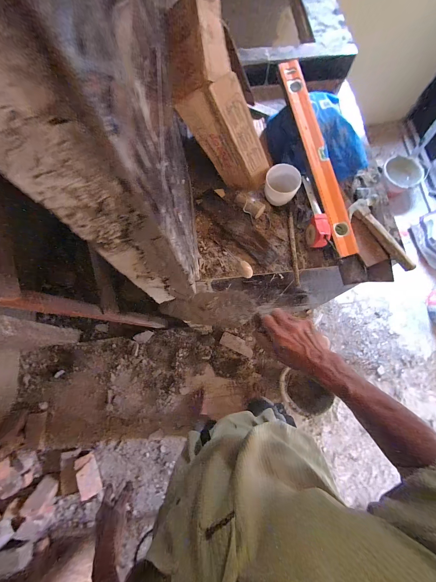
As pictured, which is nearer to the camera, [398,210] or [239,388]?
[239,388]

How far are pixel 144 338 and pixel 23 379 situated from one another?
2.236 ft

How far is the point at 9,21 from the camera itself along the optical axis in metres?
0.097

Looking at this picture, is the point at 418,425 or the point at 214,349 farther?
the point at 214,349

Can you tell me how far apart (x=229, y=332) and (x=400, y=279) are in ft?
3.519

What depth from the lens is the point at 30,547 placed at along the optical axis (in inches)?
40.80

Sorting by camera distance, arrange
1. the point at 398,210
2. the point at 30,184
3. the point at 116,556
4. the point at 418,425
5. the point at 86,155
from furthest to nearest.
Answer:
the point at 398,210 > the point at 116,556 > the point at 418,425 > the point at 30,184 > the point at 86,155

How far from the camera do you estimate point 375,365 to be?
128.3 centimetres

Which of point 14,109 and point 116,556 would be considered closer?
point 14,109

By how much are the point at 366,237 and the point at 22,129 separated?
75.1 centimetres

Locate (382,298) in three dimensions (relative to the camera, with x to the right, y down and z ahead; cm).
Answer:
(99.4, 4.7, 140.7)

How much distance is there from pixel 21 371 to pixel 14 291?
0.786m

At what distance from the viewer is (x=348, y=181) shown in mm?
722

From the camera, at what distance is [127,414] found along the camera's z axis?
124.4 centimetres

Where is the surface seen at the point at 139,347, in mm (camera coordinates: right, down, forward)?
(-449, 325, 1333)

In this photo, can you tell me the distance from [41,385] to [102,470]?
0.561 m

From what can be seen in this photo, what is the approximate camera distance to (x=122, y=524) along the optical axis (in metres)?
1.112

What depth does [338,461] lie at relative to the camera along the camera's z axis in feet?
3.869

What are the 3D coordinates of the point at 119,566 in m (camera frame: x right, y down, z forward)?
(-0.443, 1.245, 1.053)

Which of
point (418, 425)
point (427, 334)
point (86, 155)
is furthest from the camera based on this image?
point (427, 334)

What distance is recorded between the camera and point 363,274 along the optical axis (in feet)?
2.139

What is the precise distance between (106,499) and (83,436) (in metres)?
0.311

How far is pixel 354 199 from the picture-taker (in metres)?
0.719
